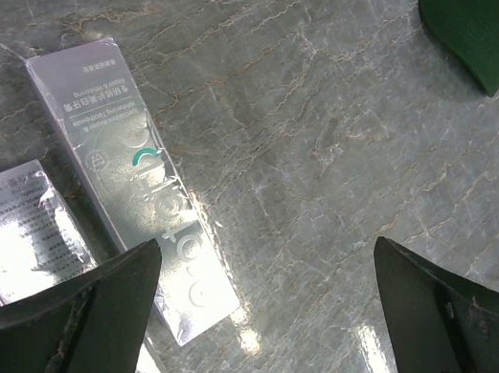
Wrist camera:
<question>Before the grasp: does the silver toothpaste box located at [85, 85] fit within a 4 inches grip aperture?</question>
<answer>yep</answer>
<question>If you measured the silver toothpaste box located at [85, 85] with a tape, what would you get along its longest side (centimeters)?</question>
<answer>16.7 centimeters</answer>
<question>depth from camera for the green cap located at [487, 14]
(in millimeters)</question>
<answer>339 millimeters</answer>
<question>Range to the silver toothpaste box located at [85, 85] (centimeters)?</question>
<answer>18.7 centimeters</answer>
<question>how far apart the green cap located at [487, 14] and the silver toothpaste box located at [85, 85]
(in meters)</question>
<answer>0.347 meters</answer>
